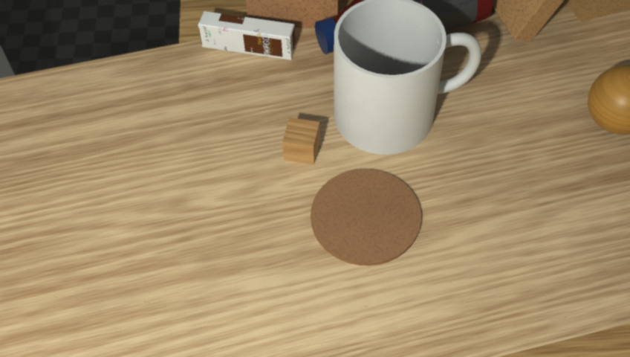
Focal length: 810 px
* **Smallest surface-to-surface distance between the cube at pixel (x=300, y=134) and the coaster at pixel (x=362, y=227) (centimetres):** 2.2
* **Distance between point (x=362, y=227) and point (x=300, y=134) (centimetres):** 9.3
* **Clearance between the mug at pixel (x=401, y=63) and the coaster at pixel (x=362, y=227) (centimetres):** 1.9
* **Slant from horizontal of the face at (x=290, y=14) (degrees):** 90
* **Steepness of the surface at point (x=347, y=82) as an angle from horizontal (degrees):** 90
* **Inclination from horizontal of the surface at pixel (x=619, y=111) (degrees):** 64
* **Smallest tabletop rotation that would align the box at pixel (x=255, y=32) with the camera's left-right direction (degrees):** 12
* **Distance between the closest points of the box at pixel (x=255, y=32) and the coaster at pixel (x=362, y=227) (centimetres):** 13.5
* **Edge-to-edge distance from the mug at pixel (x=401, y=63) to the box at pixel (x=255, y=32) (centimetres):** 6.0
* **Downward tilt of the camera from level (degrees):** 56
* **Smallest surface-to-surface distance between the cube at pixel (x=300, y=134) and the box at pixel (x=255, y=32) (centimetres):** 8.6
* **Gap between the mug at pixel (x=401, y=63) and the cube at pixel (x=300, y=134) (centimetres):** 1.9
